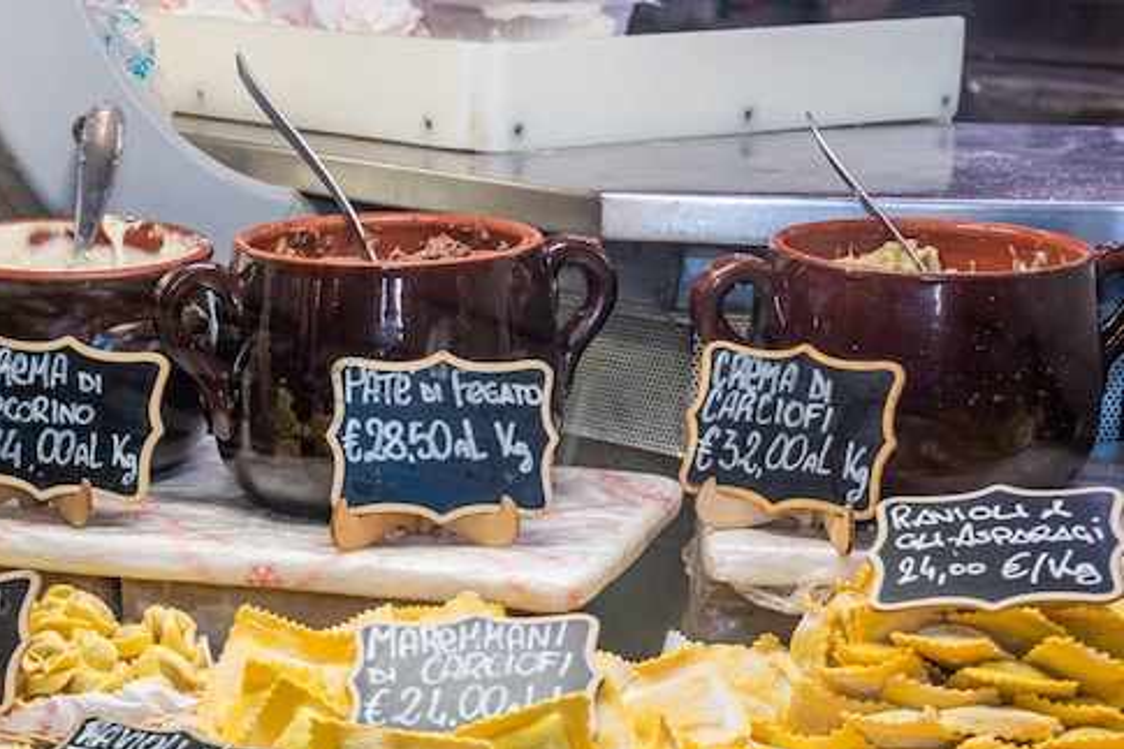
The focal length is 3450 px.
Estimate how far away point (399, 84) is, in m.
2.211
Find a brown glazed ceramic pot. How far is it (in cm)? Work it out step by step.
Pixel: (365, 316)
Edges: (184, 367), (601, 256)
Size in the image = sqrt((601 - 184)^2 + (367 - 256)^2) = 432 px
True size: about 23.1 cm
Depth = focal length * true size / size in the image = 3450 * 23.1 / 432 = 184.5 cm
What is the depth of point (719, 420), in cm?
178.8
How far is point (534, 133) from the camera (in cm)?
219.1
